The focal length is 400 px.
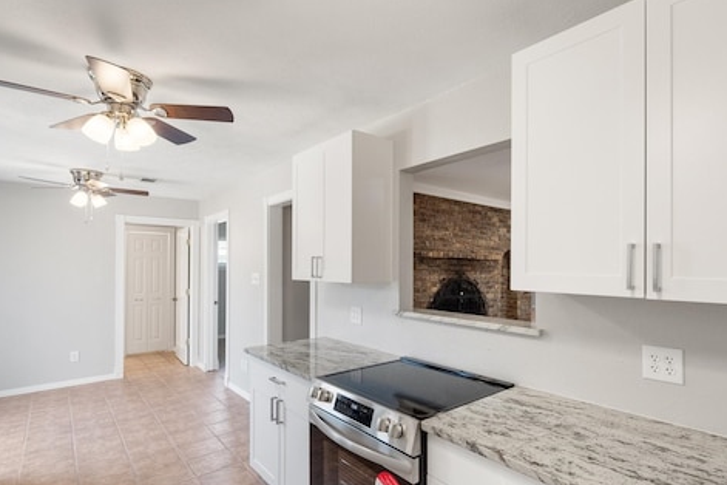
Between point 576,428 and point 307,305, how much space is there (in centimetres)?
361

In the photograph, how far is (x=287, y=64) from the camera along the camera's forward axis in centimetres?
201

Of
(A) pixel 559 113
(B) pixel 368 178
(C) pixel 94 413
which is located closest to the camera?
(A) pixel 559 113

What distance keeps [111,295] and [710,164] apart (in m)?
6.11

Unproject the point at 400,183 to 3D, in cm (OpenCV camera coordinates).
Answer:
(25, -37, 254)

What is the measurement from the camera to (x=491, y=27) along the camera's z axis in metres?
1.63

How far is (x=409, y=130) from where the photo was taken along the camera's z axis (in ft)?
8.08

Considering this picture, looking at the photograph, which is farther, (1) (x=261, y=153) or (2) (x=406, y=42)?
(1) (x=261, y=153)

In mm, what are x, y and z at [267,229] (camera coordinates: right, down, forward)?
(-938, -122, 4180)

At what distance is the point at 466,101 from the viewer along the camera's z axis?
210 cm

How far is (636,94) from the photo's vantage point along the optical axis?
3.83 feet

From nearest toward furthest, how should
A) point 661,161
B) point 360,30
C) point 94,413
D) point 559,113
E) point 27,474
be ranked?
1. point 661,161
2. point 559,113
3. point 360,30
4. point 27,474
5. point 94,413

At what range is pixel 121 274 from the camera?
216 inches

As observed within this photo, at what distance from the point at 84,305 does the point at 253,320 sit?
2.40m

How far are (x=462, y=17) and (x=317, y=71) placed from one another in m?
0.79

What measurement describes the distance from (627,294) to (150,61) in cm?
223

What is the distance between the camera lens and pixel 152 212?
18.9 feet

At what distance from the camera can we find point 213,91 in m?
2.36

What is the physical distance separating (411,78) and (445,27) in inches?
18.2

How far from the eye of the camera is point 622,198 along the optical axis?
1189 millimetres

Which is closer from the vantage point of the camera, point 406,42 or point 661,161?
point 661,161

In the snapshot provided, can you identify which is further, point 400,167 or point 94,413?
point 94,413

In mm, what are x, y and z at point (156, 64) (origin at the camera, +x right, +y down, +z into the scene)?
(-962, -838, 2047)
